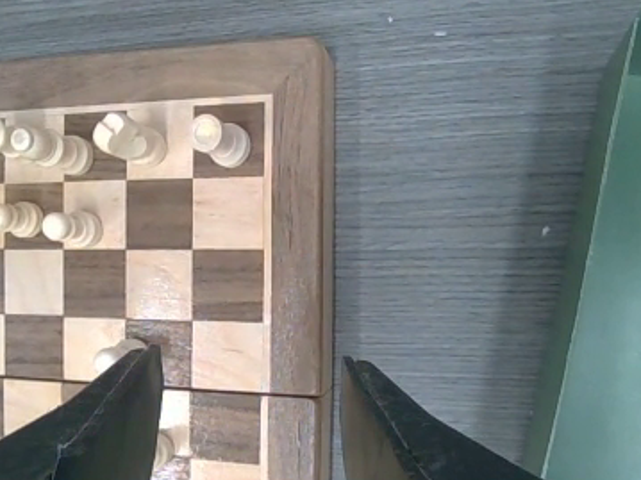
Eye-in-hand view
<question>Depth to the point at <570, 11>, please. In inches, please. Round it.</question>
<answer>11 in</answer>
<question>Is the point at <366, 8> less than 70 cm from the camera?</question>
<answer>Yes</answer>
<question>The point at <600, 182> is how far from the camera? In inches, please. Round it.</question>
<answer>9 in</answer>
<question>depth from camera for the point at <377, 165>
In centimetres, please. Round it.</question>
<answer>30 cm</answer>
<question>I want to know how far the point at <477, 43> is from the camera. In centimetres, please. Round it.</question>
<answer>29 cm</answer>
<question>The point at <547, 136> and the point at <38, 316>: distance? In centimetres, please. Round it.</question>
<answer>23 cm</answer>
